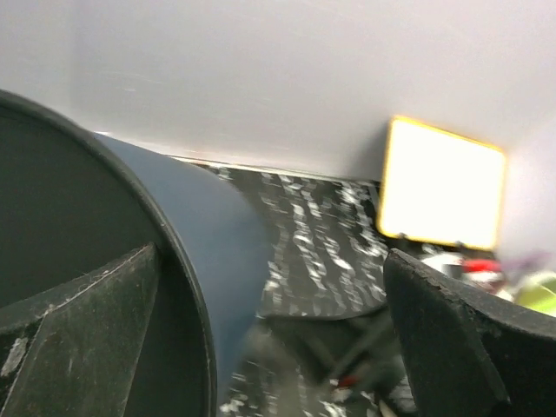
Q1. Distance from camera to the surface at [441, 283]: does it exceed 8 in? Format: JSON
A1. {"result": false}

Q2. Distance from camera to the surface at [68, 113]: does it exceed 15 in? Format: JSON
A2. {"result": true}

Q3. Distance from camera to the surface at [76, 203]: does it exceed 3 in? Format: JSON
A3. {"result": true}

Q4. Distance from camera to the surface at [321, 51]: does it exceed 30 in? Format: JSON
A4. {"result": false}

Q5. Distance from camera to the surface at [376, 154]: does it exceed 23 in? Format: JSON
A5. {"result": true}

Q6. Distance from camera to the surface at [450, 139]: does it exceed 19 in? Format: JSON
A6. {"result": true}

